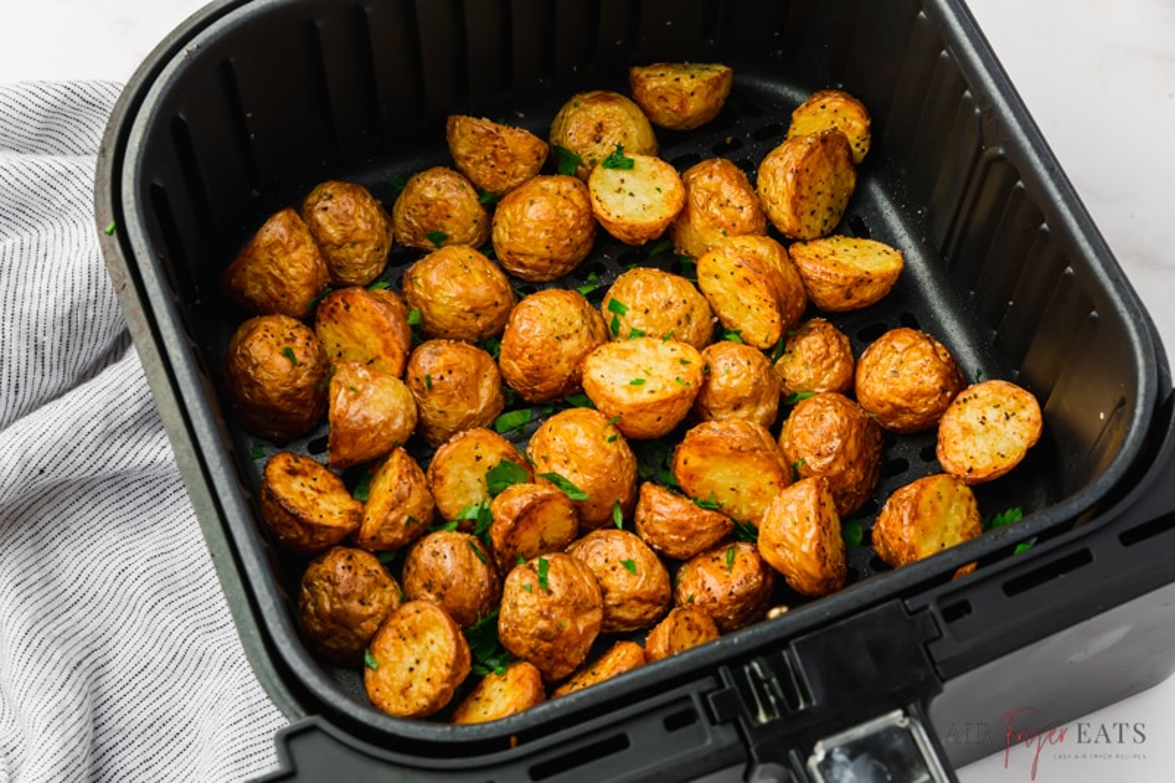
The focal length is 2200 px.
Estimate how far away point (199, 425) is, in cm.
57.9
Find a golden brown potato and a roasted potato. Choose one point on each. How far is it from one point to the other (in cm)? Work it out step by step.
Golden brown potato: pixel (275, 376), depth ≈ 64.5 cm
Roasted potato: pixel (834, 447), depth ≈ 64.6 cm
Gap in the image plane ≈ 16.6 cm
Depth gap = 64.6 - 64.5 = 0.1 cm
Distance = √(gap in the image plane² + depth gap²) = √(16.6² + 0.1²) = 16.6 cm
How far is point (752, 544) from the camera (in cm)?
64.3
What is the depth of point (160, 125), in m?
0.63
